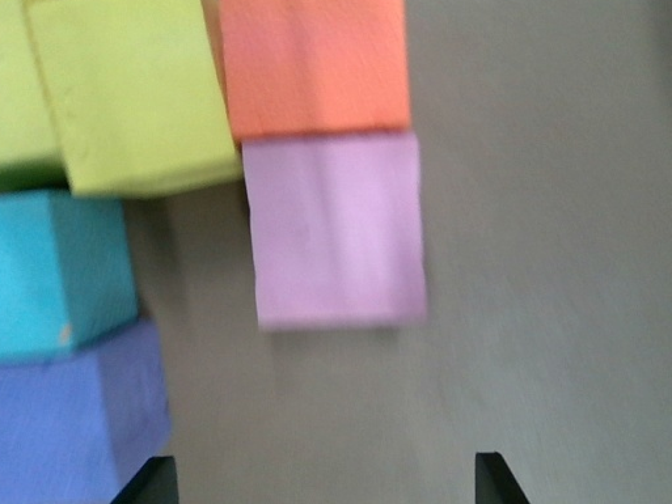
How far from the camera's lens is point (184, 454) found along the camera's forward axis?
0.822 ft

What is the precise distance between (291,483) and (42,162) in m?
0.179

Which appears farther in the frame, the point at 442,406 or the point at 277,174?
the point at 442,406

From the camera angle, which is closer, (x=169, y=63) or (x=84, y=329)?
(x=169, y=63)

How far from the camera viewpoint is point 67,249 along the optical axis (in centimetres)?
19.0

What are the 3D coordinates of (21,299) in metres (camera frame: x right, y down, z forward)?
(-0.113, 0.017, 0.185)

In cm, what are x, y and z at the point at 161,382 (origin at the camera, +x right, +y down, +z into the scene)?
(-8.3, 6.3, 24.2)

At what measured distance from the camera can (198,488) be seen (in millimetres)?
252

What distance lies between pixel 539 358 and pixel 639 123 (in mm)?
114

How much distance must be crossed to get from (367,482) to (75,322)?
152 millimetres

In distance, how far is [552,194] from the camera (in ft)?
0.733

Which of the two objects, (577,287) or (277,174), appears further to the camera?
(577,287)

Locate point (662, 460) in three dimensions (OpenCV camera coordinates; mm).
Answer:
(157, 101, 231)

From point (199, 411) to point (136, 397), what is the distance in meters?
0.041

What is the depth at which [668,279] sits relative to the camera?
222mm

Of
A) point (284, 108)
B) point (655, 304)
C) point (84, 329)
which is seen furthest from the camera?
point (655, 304)

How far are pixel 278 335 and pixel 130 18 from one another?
5.55 inches

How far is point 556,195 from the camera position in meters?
0.223

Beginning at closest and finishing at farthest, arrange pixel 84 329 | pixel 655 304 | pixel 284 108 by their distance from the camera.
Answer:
pixel 284 108 < pixel 84 329 < pixel 655 304

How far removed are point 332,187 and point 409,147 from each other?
0.029 metres

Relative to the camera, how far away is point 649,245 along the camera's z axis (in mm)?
222

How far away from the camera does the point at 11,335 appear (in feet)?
0.613

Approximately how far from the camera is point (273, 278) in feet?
0.581
